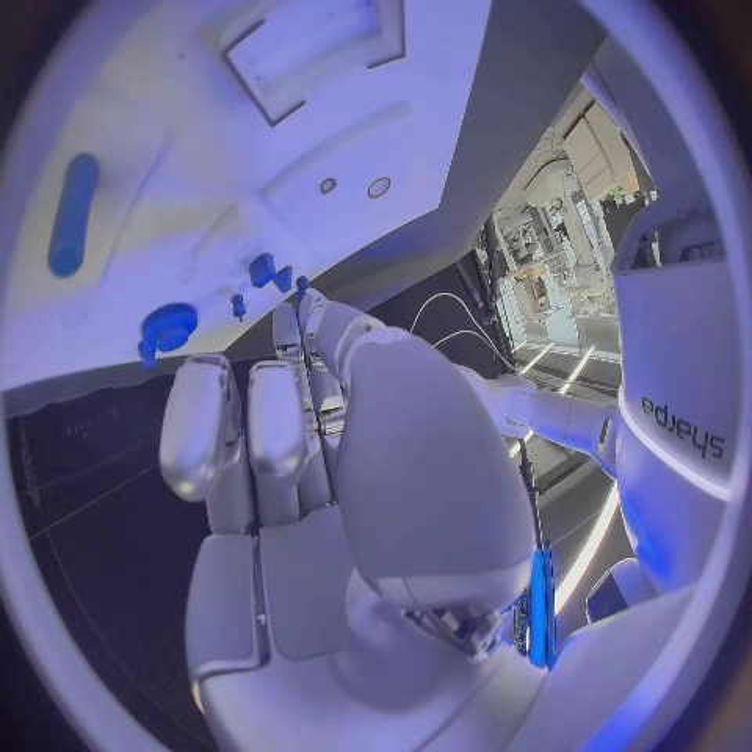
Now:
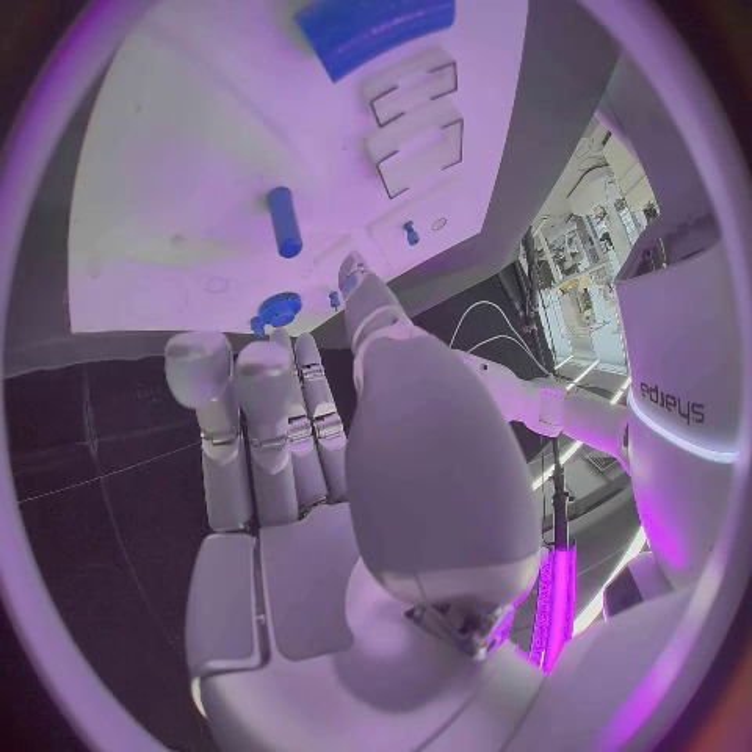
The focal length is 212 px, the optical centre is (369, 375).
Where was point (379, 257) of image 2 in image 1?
[297, 243]
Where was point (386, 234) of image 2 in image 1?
[297, 204]
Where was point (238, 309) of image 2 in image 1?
[120, 332]
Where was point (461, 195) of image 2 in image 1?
[410, 142]
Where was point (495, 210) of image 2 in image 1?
[458, 177]
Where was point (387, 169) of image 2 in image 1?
[251, 64]
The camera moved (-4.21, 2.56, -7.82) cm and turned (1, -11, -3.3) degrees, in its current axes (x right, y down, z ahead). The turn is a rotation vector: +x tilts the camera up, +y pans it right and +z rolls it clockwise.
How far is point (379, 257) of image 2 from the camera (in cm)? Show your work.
Match in image 1: (297, 243)
Lens distortion: too large to triangulate
Estimated depth ≈ 26.7 cm
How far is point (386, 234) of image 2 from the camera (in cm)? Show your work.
Match in image 1: (297, 204)
Lens distortion: too large to triangulate
Estimated depth ≈ 22.3 cm
